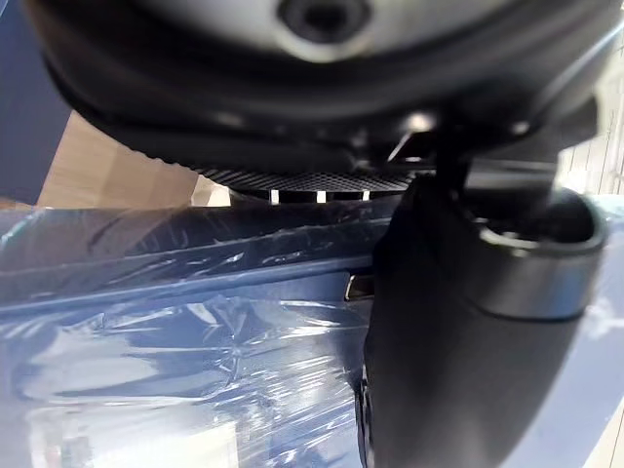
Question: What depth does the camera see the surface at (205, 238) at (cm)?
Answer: 8.5 cm

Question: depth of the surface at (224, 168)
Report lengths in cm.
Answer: 6.6 cm

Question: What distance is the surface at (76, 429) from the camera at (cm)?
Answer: 7.9 cm

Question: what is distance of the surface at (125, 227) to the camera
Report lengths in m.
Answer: 0.083 m

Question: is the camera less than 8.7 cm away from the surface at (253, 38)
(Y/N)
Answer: Y

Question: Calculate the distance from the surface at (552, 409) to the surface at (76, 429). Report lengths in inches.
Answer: 8.5 in

